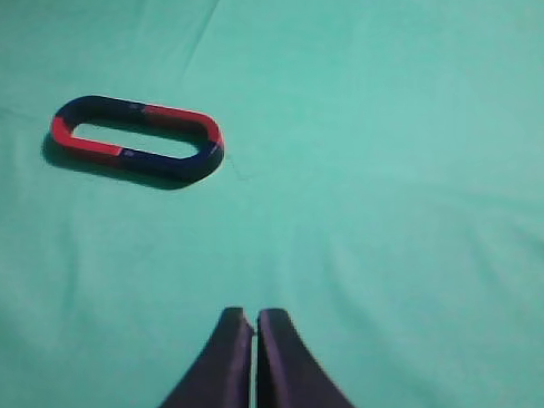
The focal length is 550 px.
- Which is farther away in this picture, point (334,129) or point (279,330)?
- Point (334,129), by depth.
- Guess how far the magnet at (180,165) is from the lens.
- Looks like 444 mm.
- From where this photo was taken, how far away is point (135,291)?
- The camera is 406 mm from point (135,291).
